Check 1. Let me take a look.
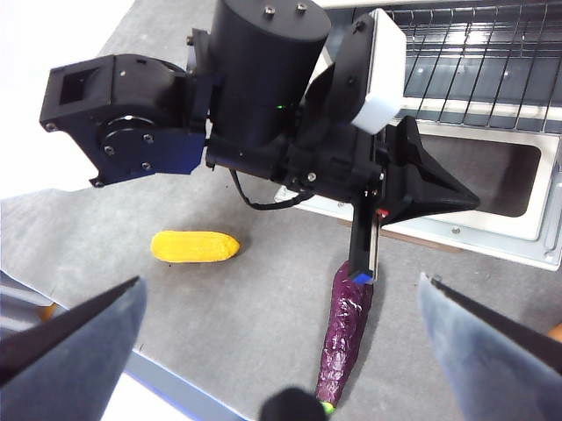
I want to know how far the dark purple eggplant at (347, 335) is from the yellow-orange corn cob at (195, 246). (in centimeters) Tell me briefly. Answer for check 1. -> 22.8 cm or so.
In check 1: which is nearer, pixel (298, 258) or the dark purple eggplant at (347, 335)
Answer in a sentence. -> It looks like the dark purple eggplant at (347, 335) is nearer.
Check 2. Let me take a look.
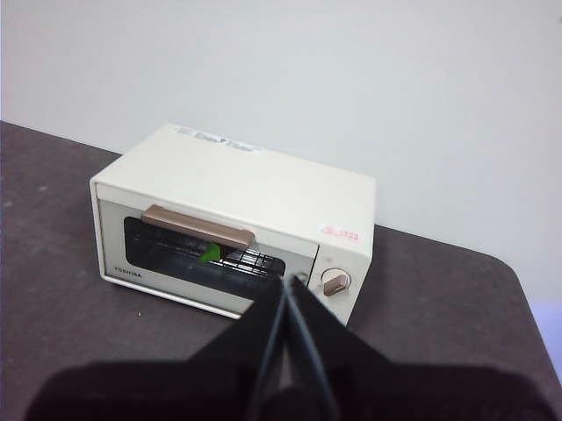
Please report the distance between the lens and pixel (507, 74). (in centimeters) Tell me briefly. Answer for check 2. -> Around 67.8 cm.
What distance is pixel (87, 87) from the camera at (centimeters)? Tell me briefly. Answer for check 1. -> Somewhere near 21.1 cm.
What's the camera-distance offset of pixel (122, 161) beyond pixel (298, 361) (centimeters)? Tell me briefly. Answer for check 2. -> By about 42.1 cm.
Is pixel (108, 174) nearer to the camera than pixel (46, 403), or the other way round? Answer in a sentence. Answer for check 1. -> Pixel (46, 403) is in front.
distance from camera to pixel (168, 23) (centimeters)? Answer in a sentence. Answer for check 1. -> The camera is 86.7 cm from pixel (168, 23).
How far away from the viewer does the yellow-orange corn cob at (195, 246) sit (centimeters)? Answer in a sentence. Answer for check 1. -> I'd say 51.0 cm.
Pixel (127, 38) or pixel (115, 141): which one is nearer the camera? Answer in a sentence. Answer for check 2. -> Pixel (127, 38) is closer to the camera.
